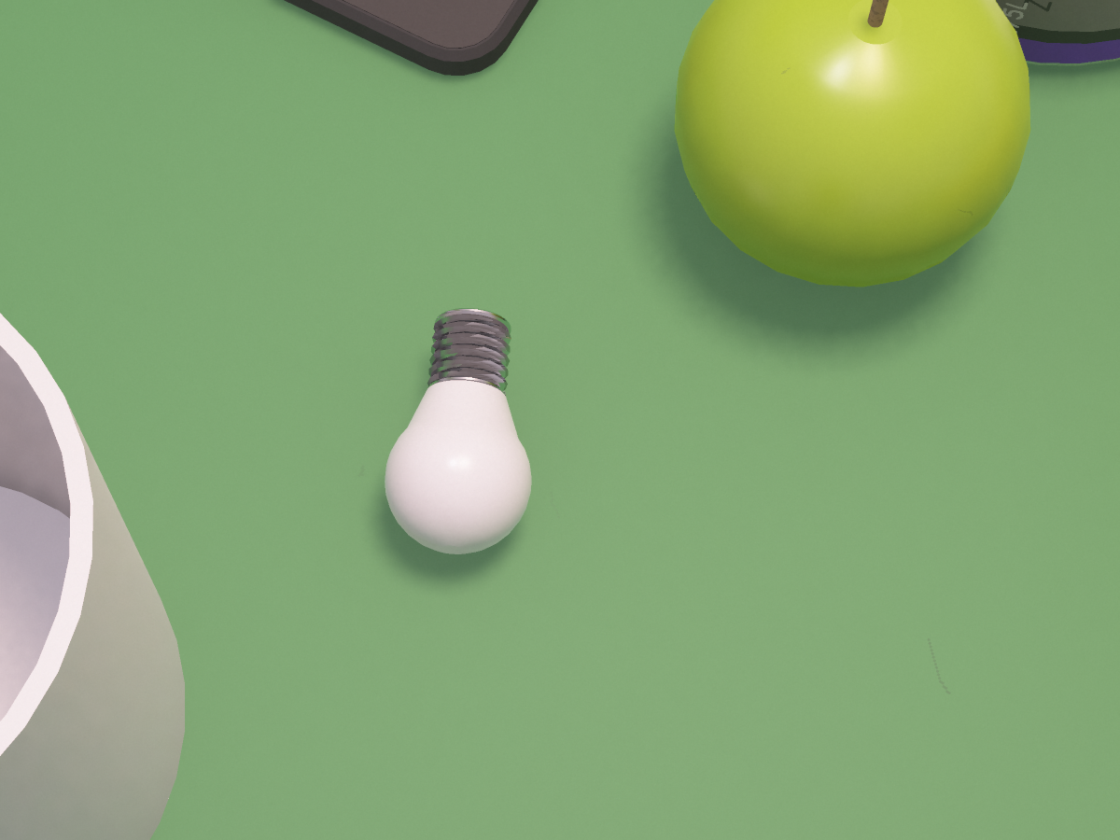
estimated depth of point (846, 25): 36.4 centimetres.
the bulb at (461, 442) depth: 37.0 centimetres.
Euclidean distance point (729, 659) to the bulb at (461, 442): 6.0 centimetres.
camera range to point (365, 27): 42.2 centimetres.
